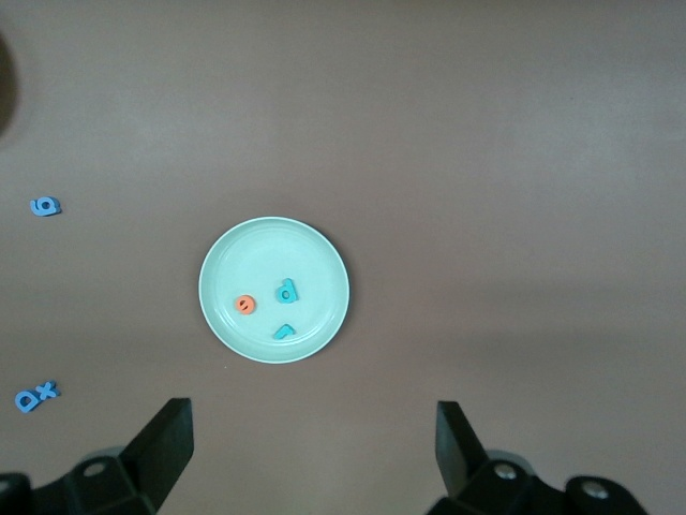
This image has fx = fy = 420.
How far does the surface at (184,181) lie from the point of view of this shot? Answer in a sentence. The estimated depth of the surface at (184,181) from the camera is 551 mm.
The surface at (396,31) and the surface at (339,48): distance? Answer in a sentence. The Euclidean distance from the surface at (396,31) to the surface at (339,48) measures 74 mm.
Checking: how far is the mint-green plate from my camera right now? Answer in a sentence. The mint-green plate sits 555 mm from the camera.
